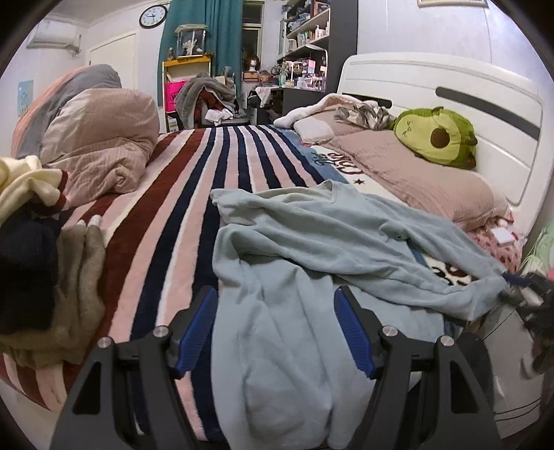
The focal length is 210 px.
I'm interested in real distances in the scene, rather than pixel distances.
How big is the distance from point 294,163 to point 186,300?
559 millimetres

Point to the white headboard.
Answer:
(450, 87)

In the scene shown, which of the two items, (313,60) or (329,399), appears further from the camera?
(313,60)

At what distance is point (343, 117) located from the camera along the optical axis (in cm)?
85.8

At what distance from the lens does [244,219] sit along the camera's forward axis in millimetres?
307

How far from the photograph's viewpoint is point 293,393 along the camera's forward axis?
0.153 metres

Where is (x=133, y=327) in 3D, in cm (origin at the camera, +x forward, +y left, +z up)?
(18.3, 16.1, -10.7)

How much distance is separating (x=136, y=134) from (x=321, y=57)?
1992 millimetres

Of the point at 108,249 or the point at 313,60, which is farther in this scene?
the point at 313,60

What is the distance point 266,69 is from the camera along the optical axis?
7.699ft

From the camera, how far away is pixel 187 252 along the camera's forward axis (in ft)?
0.969

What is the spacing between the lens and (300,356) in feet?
0.580

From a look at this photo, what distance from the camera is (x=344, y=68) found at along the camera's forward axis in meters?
1.188

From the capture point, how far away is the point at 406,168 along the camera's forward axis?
516 mm

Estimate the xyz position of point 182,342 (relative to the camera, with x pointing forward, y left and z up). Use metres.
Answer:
(0.068, 0.036, -0.041)

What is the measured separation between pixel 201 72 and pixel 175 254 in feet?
6.865

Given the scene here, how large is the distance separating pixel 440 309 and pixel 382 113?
2.808 feet

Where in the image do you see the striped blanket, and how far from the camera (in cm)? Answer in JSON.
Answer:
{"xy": [194, 187], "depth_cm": 48.7}
